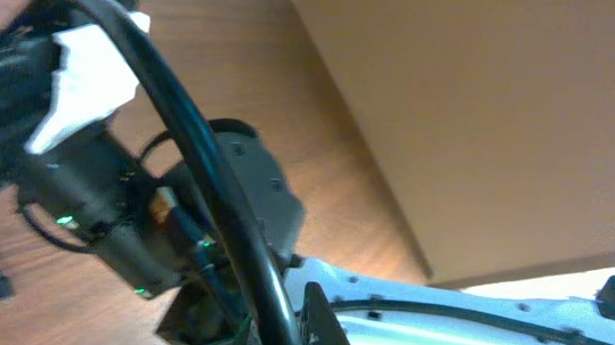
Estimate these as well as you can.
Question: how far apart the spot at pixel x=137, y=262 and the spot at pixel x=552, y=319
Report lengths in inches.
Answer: 9.2 inches

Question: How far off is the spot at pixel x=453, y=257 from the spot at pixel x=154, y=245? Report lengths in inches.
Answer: 33.0 inches

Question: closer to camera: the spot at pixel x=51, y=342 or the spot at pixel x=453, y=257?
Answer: The spot at pixel x=51, y=342

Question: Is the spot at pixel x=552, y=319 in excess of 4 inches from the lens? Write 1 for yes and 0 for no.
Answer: 1

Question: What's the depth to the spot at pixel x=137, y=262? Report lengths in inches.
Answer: 8.3 inches

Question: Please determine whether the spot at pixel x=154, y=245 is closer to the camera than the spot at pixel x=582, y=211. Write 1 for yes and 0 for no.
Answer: 1

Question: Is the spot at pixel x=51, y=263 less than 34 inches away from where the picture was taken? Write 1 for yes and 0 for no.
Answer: 1

